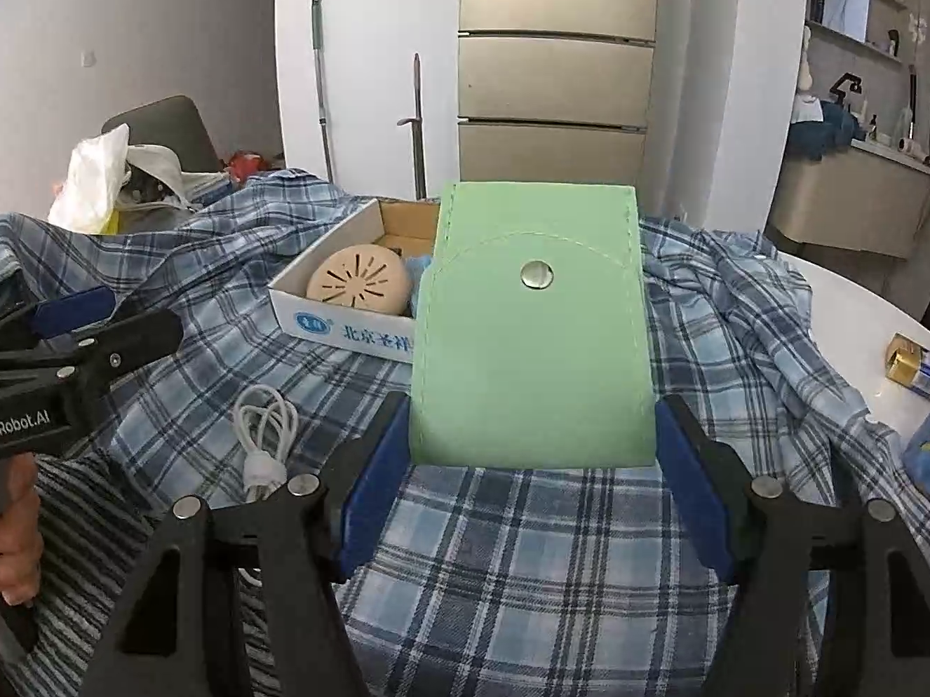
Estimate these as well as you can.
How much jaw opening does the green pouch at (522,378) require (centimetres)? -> roughly 6.9 centimetres
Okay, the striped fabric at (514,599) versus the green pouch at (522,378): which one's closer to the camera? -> The green pouch, I think.
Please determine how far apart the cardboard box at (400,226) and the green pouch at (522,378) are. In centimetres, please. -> approx 34.4 centimetres
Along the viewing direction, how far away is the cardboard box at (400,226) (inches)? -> 16.8 inches, roughly.
